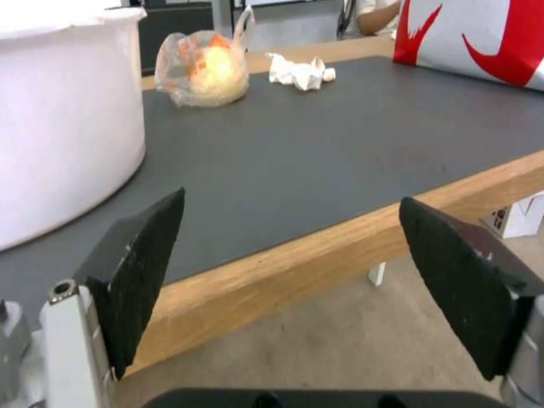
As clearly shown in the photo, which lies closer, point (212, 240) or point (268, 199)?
point (212, 240)

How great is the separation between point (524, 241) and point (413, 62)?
159.2cm

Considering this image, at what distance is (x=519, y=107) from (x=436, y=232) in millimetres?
320

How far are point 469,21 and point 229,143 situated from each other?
14.49 inches

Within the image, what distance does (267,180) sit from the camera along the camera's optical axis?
0.721ft

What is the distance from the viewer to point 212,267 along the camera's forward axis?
15.1 centimetres

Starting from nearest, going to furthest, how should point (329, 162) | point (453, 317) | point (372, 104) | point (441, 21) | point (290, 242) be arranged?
point (453, 317) → point (290, 242) → point (329, 162) → point (372, 104) → point (441, 21)

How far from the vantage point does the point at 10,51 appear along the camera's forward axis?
130 millimetres

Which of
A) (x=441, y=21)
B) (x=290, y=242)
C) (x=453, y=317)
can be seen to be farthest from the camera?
(x=441, y=21)

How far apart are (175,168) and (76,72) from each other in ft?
0.30

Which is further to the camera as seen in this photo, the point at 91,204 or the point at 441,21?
the point at 441,21

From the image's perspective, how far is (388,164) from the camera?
0.23 metres

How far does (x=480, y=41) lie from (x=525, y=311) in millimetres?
429

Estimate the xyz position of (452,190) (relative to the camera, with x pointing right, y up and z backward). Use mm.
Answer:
(129, 7, -202)

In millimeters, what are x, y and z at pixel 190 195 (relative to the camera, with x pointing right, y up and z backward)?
(-60, 4, -205)

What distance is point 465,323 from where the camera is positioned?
9.1 cm

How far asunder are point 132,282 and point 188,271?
6.4 cm

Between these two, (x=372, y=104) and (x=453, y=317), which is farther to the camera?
(x=372, y=104)

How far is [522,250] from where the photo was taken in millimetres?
1505

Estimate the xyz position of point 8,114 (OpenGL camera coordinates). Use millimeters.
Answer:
(-131, 33, -138)

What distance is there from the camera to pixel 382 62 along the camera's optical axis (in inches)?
21.93

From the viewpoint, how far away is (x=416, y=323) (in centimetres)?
120.3

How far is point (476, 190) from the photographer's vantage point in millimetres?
202
